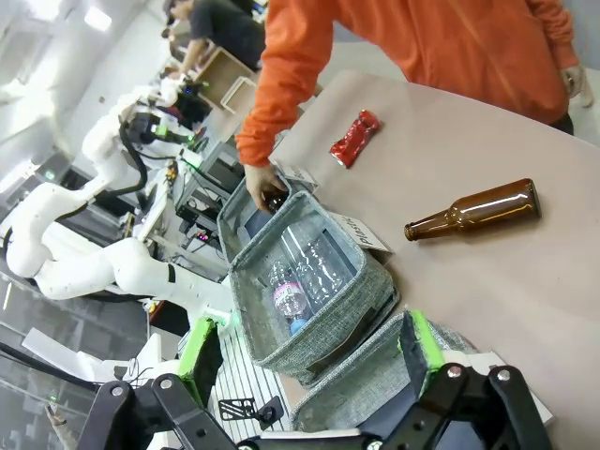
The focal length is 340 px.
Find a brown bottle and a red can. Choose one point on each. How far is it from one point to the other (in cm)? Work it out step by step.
Brown bottle: pixel (511, 202), depth ≈ 35.2 cm
Red can: pixel (349, 147), depth ≈ 69.3 cm
Offset in the image plane ≈ 20.6 cm
Depth offset = 69.3 - 35.2 = 34.1 cm
Distance = sqrt(offset in the image plane^2 + depth offset^2) = sqrt(20.6^2 + 34.1^2) = 39.8 cm
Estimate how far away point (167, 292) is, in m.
0.95
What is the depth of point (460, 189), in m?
0.47
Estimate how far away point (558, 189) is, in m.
0.35
